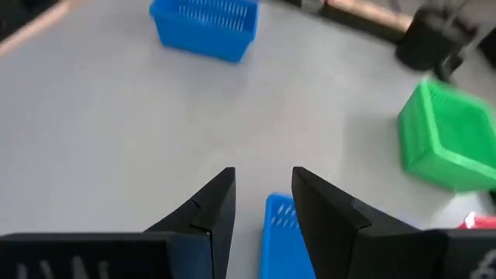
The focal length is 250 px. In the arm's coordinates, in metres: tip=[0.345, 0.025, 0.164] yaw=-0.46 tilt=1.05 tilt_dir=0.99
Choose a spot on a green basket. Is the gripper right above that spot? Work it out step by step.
Green basket: pixel (445, 118)
Going straight down, the gripper lands at: (218, 268)
Offset right in the picture ≈ 0.355 m
Offset up in the picture ≈ 0.234 m
Picture right, in the arm's axes = (cos(yaw), sin(yaw)) = (cos(-0.46), sin(-0.46)) = (0.896, -0.444)
Picture up, in the arm's axes = (-sin(yaw), cos(yaw)) = (0.444, 0.896)
Move = offset right * picture right + offset up * picture up = 0.355 * (0.896, -0.444) + 0.234 * (0.444, 0.896) = (0.422, 0.052) m
Goal = tip + move = (0.345, 0.025) + (0.422, 0.052) = (0.767, 0.077) m
Distance to move = sqrt(0.422^2 + 0.052^2) = 0.425 m
Lined up (within 0.02 m)? 0.425 >= 0.02, so no
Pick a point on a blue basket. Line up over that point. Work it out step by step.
Blue basket: pixel (207, 27)
Going straight down, the gripper lands at: (218, 268)
Offset right in the picture ≈ -0.050 m
Offset up in the picture ≈ 0.297 m
Picture right, in the arm's axes = (cos(yaw), sin(yaw)) = (cos(-0.46), sin(-0.46)) = (0.896, -0.444)
Picture up, in the arm's axes = (-sin(yaw), cos(yaw)) = (0.444, 0.896)
Move = offset right * picture right + offset up * picture up = -0.050 * (0.896, -0.444) + 0.297 * (0.444, 0.896) = (0.087, 0.288) m
Goal = tip + move = (0.345, 0.025) + (0.087, 0.288) = (0.432, 0.313) m
Distance to move = sqrt(0.087^2 + 0.288^2) = 0.301 m
Lined up to begin with (within 0.02 m)? 0.301 >= 0.02, so no
